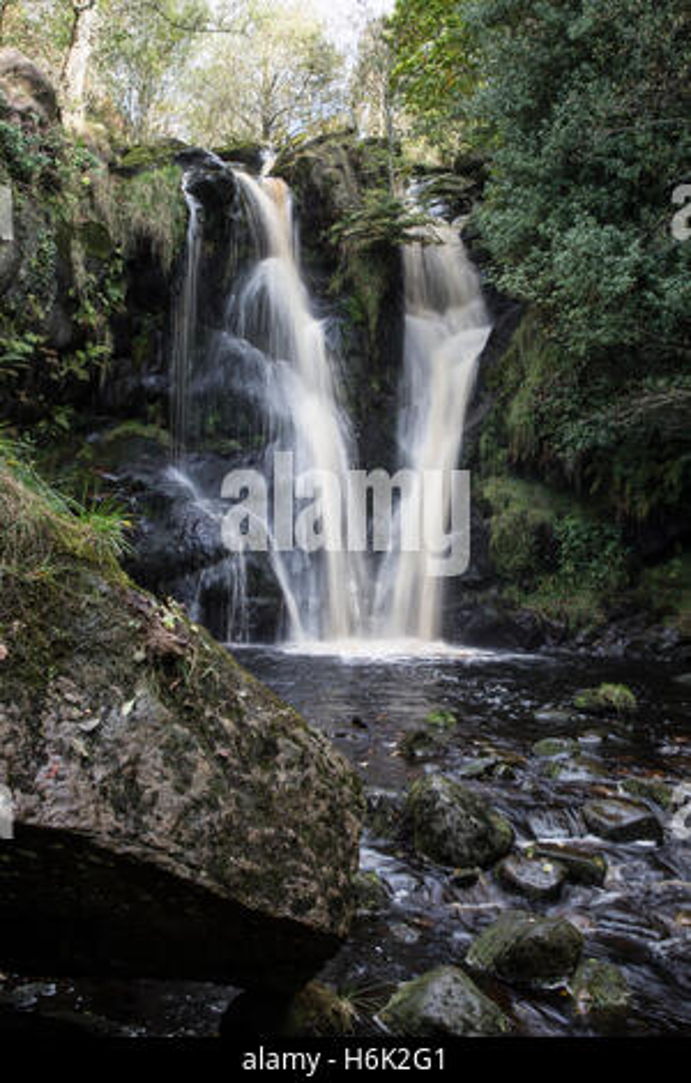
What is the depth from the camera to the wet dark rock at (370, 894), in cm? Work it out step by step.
Edges: (371, 870), (371, 913)
Physical size across the line of sight ≈ 20.2 cm
Apparent size = 913 − 870 = 43 px
Focal length ≈ 670 px
Distance = focal length × physical size ÷ apparent size = 670 × 20.2 ÷ 43 = 314.7 cm
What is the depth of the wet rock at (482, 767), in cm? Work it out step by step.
Edges: (458, 773), (501, 763)
Physical size across the line of sight ≈ 31.5 cm
Apparent size = √((501 − 458)² + (773 − 763)²) = 44 px
Distance = focal length × physical size ÷ apparent size = 670 × 31.5 ÷ 44 = 479.7 cm
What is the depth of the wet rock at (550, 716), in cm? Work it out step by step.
Edges: (533, 715), (573, 717)
Physical size across the line of sight ≈ 38.6 cm
Apparent size = √((573 − 533)² + (717 − 715)²) = 40 px
Distance = focal length × physical size ÷ apparent size = 670 × 38.6 ÷ 40 = 646.5 cm
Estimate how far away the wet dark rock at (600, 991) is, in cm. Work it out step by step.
Edges: (601, 959), (602, 1031)
Physical size across the line of sight ≈ 27.0 cm
Apparent size = √((602 − 601)² + (1031 − 959)²) = 72 px
Distance = focal length × physical size ÷ apparent size = 670 × 27.0 ÷ 72 = 251.2 cm
